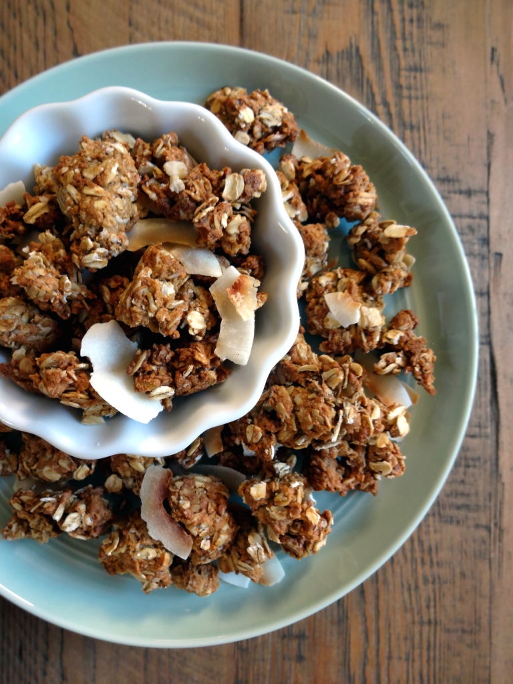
Set the gripper width for the toasted coconut chip at (232, 322): how wide is it (mm)? Leave out the unit.

11

Can you tell how far the toasted coconut chip at (232, 322) is from the camera (mm)? Leave out the unit.

203

How broad is the cinnamon granola chunk at (97, 200) (mm)? Leave out the unit.

25

What's the actual width across the granola cluster at (254, 117) (mm)? Leave out the unit.

23

From the granola cluster at (254, 117), how far is the toasted coconut chip at (232, 322) (mm)? Leave out the unit.

90

What does the coconut flake at (115, 371) measure across (mm)? Leave out the unit.

17

